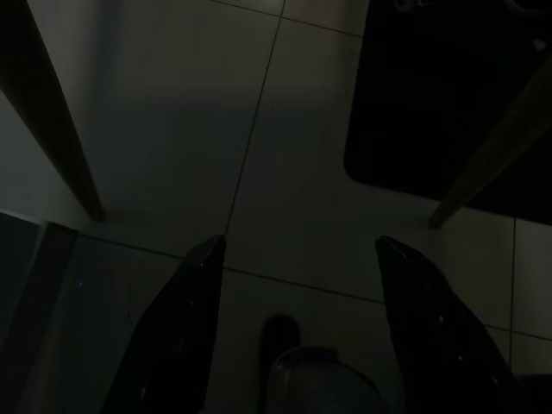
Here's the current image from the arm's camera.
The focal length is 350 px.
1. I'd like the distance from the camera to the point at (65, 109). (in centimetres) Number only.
39.4
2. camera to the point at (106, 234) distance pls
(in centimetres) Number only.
64.5
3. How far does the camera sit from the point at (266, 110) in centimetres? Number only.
73.7
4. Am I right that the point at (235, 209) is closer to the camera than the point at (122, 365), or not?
No.
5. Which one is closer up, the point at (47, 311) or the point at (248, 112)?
point at (47, 311)
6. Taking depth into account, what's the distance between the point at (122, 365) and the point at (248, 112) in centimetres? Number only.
70.3
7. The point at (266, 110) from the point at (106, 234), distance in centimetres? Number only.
40.4
